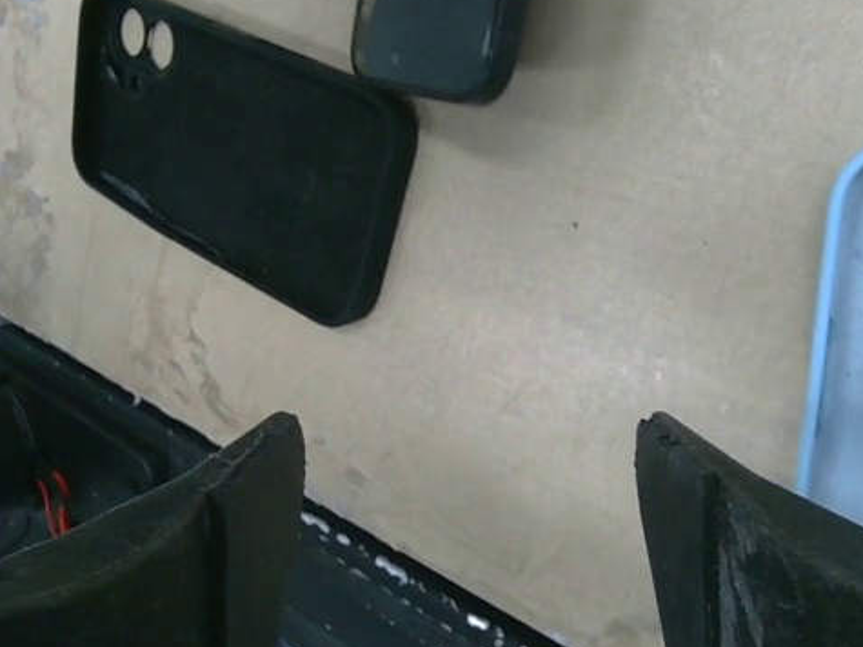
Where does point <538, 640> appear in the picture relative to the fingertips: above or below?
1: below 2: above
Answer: 1
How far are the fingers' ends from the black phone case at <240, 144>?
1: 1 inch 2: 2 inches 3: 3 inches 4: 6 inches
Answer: 4
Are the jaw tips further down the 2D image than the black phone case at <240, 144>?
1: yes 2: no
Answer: 1
